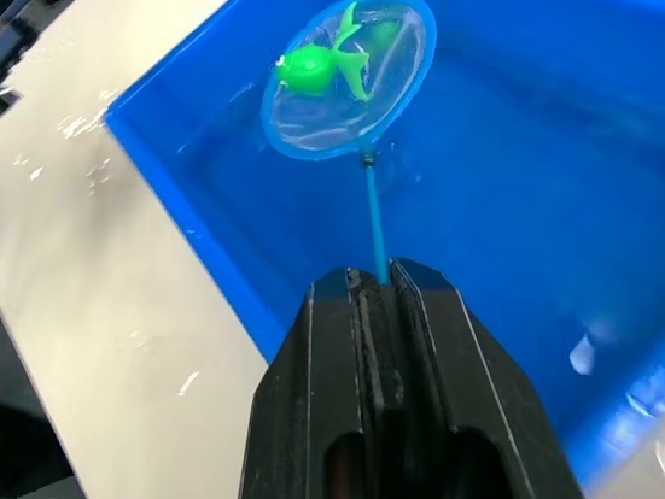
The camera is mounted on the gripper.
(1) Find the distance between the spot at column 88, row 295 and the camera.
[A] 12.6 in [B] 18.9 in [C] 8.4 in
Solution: A
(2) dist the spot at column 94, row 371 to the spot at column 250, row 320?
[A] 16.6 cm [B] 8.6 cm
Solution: A
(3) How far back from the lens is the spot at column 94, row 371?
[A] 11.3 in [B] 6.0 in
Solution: A
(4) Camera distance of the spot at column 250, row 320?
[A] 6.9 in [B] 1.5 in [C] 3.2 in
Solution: A
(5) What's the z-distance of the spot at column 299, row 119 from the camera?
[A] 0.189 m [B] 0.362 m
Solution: A
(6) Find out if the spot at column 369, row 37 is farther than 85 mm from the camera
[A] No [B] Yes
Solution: B
